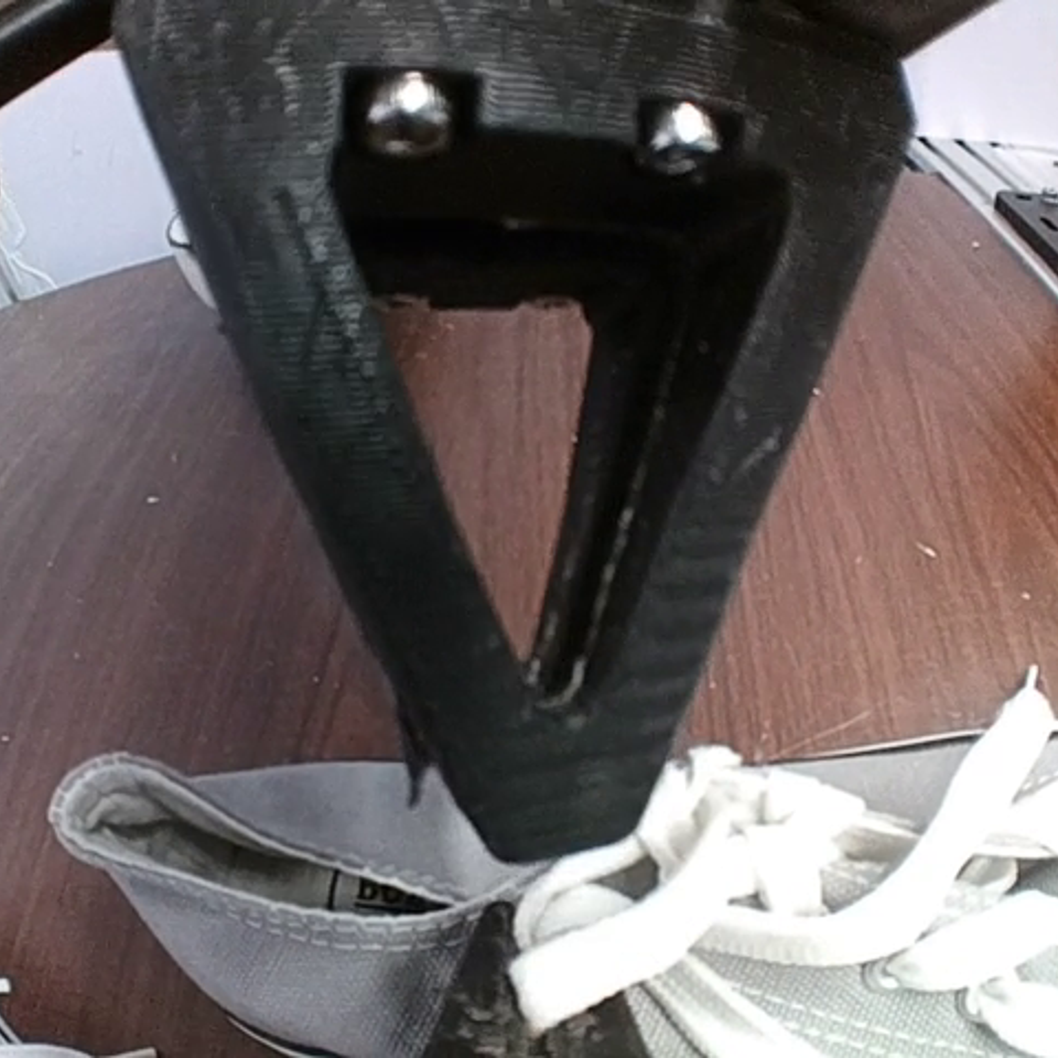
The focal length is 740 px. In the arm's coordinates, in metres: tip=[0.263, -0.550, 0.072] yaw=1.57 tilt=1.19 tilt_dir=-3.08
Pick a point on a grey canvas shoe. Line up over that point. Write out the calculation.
Grey canvas shoe: pixel (953, 948)
Going straight down, the gripper lands at: (535, 935)
Error right in the image ≈ 0.058 m
Error up in the image ≈ -0.010 m
Image right, in the arm's axes = (cos(yaw), sin(yaw)) = (cos(1.57), sin(1.57)) = (0.001, 1.000)
Image up, in the arm's axes = (-sin(yaw), cos(yaw)) = (-1.000, 0.001)
Move = error right × image right + error up × image up = 0.058 × (0.001, 1.000) + (-0.010) × (-1.000, 0.001) = (0.010, 0.058) m
Goal = tip + move = (0.263, -0.550) + (0.010, 0.058) = (0.273, -0.492) m
Length of the move = √(0.010² + 0.058²) = 0.059 m
Lined up to begin with (within 0.02 m)? 0.059 ≥ 0.02, so no
